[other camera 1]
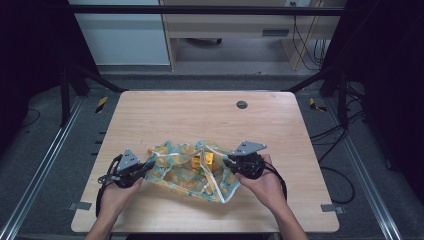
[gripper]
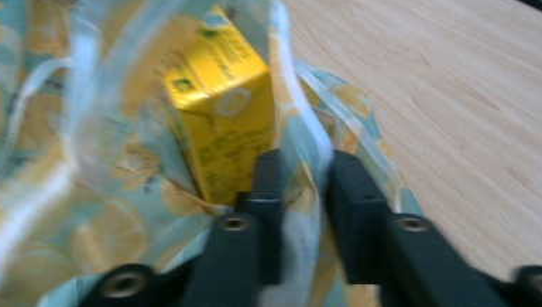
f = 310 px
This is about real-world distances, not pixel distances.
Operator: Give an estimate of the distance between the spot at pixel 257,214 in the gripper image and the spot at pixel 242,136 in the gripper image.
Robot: About 0.07 metres
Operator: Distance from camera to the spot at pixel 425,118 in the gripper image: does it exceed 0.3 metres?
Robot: No
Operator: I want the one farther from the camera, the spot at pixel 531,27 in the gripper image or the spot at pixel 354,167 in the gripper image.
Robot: The spot at pixel 531,27 in the gripper image
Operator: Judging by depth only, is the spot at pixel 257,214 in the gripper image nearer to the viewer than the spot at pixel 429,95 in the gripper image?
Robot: Yes
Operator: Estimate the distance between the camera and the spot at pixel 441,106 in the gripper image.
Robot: About 0.26 metres
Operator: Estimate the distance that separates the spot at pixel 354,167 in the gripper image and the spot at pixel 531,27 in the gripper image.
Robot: About 0.38 metres
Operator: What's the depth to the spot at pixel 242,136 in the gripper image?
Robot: About 0.14 metres
